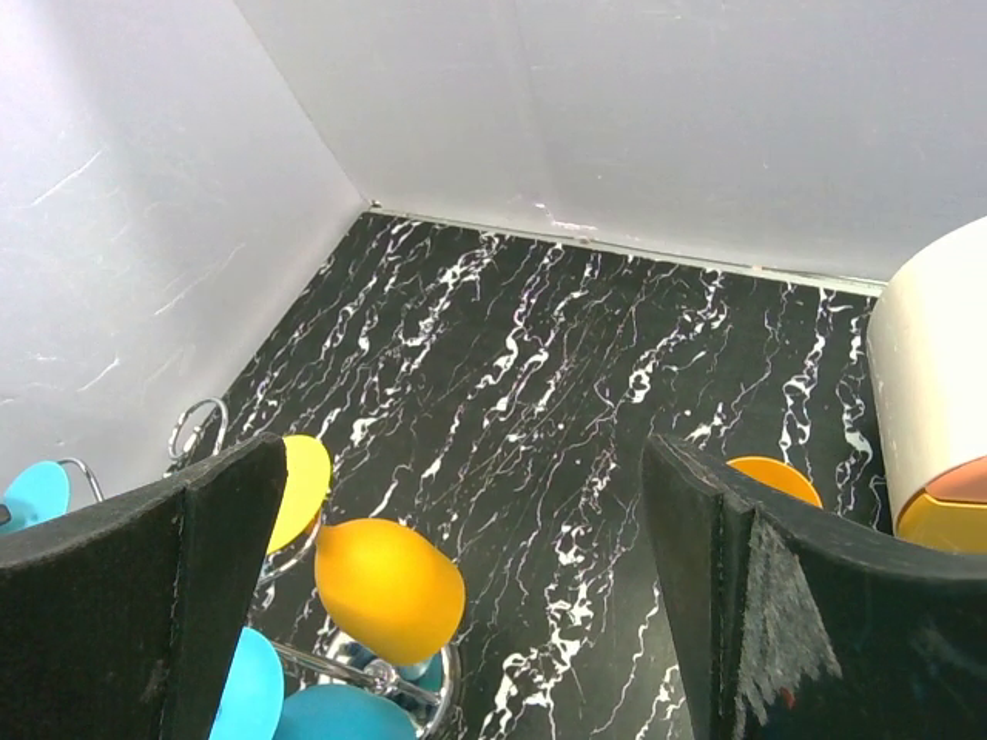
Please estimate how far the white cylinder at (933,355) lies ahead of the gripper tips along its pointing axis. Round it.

17 cm

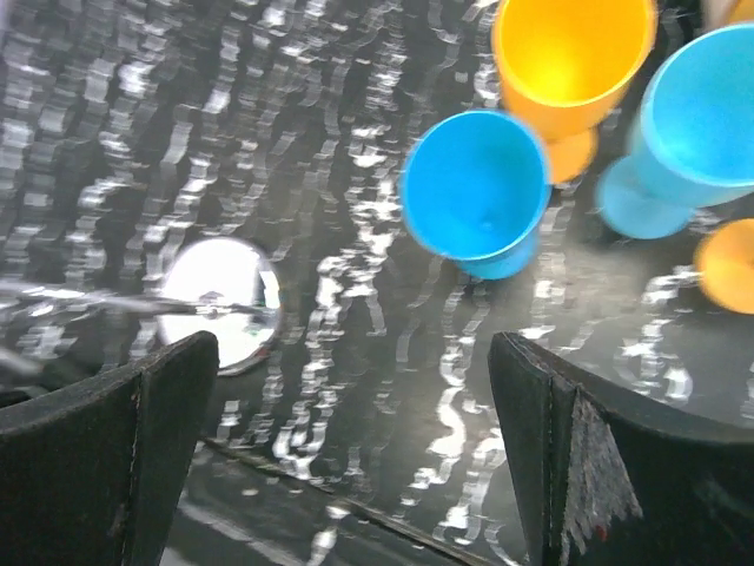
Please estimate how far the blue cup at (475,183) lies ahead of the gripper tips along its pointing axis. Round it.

17 cm

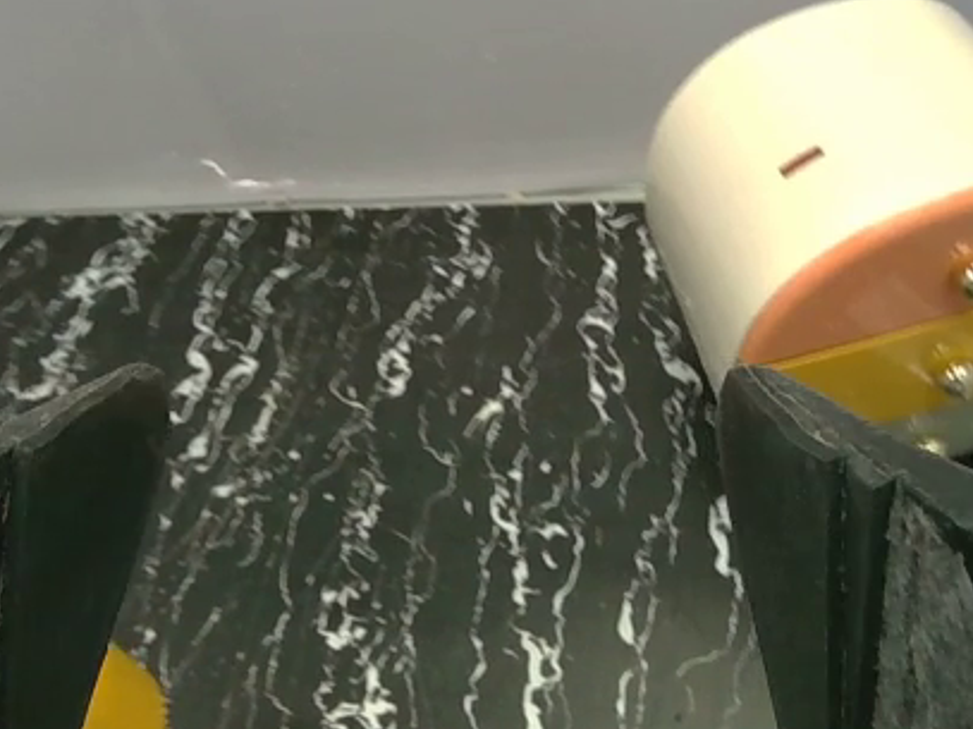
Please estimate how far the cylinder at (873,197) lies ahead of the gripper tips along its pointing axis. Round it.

21 cm

